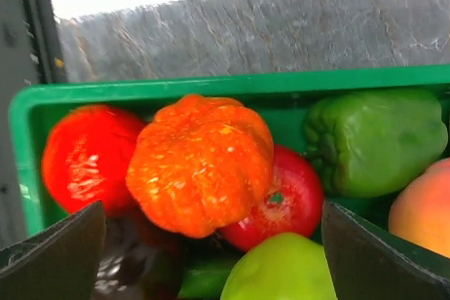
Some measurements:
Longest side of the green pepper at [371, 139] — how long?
roughly 9.1 cm
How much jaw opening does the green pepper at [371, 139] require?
roughly 6.5 cm
